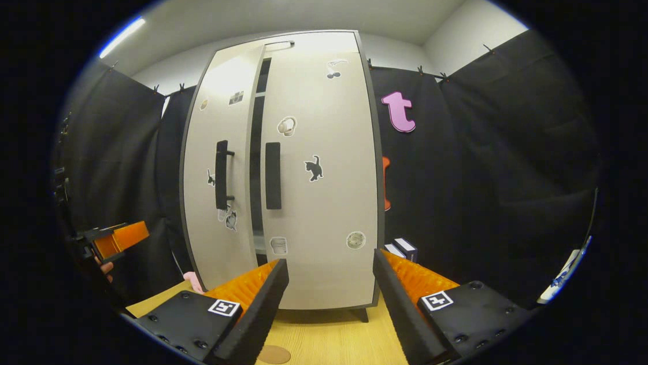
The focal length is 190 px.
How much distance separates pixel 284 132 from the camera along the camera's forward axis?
1.364 feet

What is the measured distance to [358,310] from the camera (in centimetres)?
56.6

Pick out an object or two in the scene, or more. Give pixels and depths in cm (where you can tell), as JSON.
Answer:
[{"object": "small box", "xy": [402, 246], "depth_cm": 60.6}, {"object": "wooden table", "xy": [323, 341]}, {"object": "brown round disc", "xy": [274, 354]}, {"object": "tall pale cabinet", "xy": [323, 81], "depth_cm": 43.0}]

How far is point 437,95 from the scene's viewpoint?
1.029 meters

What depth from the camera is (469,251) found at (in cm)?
82.2

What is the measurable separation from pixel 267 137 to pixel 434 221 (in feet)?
3.412

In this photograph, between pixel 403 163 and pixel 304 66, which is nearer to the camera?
pixel 304 66

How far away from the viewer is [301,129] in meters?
0.417

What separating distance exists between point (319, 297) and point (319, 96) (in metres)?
0.589

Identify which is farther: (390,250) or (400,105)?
(400,105)

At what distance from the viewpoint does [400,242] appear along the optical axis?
26.10 inches

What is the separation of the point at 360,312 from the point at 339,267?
15.65 inches

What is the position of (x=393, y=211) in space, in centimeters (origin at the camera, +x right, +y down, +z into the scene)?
(38.3, 18.2, 95.8)

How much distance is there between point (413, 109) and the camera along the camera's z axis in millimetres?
1018

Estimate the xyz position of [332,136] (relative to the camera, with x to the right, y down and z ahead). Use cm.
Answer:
(2.0, -12.0, 41.7)

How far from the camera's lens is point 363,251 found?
15.87 inches

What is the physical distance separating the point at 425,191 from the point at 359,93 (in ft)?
2.648
